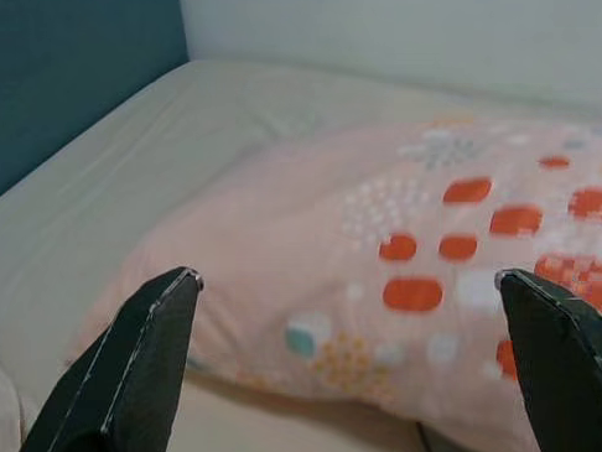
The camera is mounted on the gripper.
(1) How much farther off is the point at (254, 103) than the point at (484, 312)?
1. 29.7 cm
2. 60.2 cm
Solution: 2
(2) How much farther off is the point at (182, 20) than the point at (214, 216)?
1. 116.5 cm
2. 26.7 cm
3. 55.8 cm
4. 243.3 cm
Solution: 3
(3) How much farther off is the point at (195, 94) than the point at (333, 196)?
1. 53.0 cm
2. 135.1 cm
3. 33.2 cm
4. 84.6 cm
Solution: 1
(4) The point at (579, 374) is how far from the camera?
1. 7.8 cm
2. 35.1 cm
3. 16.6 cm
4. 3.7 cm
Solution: 1
